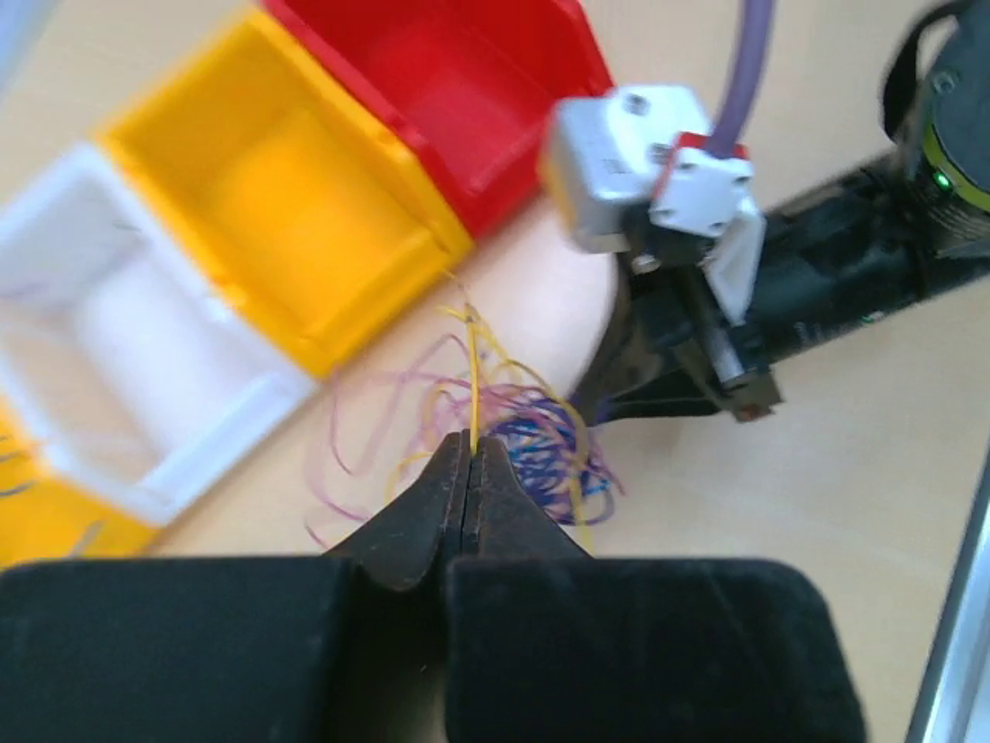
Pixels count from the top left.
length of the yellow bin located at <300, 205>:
18.0 centimetres
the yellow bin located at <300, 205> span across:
12.1 centimetres
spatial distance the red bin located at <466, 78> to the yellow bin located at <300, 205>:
14.0 centimetres
